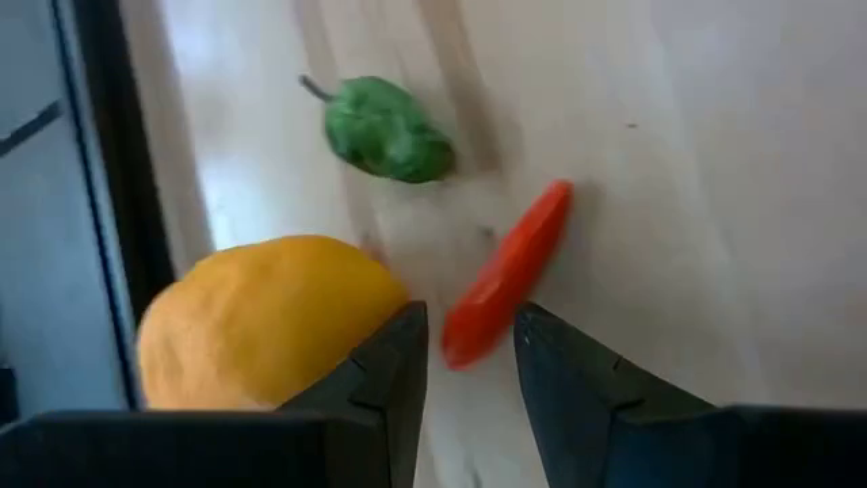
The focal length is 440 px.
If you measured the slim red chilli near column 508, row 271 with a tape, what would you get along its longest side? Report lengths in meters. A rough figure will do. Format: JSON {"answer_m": 0.06}
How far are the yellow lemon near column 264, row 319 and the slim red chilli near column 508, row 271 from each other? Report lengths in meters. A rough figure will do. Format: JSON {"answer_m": 0.06}
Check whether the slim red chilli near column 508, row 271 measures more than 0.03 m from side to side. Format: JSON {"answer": false}
